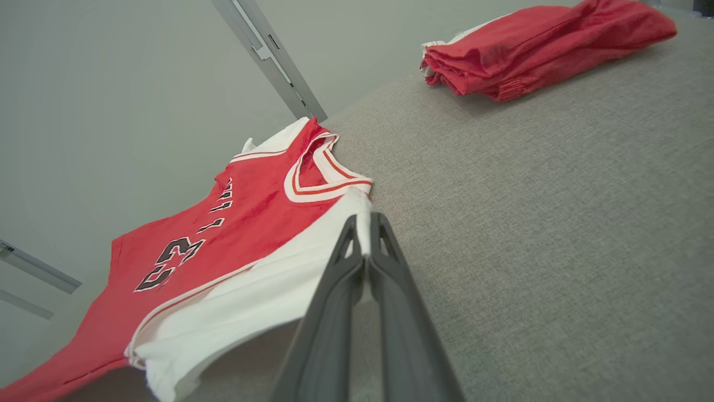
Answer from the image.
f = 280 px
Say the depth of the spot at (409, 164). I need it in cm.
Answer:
24.6 cm
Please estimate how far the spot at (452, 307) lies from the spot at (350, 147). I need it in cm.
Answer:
21.2 cm
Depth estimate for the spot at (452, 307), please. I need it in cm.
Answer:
15.3 cm
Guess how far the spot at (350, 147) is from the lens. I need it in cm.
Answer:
31.7 cm
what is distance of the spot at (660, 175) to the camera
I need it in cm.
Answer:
14.5 cm
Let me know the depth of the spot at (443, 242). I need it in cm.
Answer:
18.0 cm
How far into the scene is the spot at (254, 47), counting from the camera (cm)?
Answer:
64.7 cm
